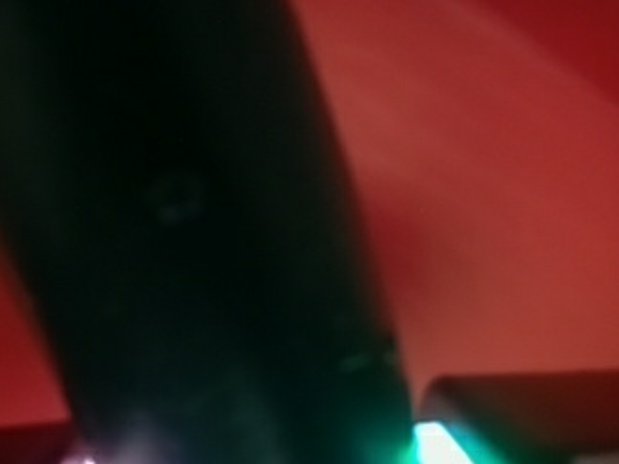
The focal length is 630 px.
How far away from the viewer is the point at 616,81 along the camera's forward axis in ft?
0.338

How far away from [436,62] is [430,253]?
3.0 cm

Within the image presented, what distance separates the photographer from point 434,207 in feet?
0.338

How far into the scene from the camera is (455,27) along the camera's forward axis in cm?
9.6

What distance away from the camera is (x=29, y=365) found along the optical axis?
0.328 ft

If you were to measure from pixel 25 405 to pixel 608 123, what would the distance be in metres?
0.107

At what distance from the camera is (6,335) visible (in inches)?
3.86

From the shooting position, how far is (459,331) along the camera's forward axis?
0.361ft

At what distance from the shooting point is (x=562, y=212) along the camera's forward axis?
107mm

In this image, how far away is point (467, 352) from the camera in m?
0.112

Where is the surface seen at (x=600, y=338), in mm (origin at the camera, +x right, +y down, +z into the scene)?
(53, 19, 116)

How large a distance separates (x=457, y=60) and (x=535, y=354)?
5.4 cm

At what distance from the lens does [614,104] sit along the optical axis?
10.4cm

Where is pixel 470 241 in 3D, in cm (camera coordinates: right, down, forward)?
(2.7, 0.2, 10.5)

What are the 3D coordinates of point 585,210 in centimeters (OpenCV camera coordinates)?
(4.6, -0.4, 10.7)
